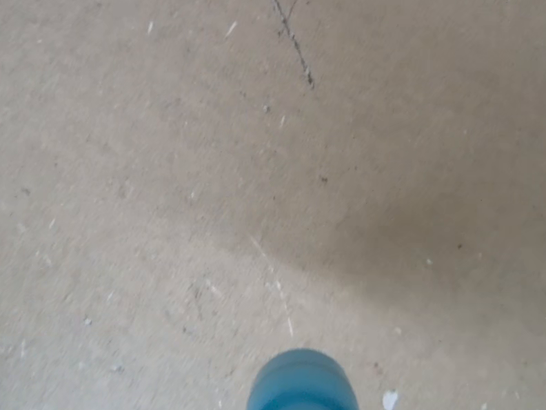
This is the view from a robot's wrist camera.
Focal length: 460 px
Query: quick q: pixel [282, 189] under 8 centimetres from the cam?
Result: no
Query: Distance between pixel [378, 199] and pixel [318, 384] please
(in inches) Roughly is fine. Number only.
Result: 3
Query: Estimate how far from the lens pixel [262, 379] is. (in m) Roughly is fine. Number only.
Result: 0.10
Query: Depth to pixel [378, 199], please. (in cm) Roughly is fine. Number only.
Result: 16
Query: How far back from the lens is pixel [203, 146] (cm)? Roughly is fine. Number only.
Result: 16
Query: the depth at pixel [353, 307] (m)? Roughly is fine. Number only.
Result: 0.16
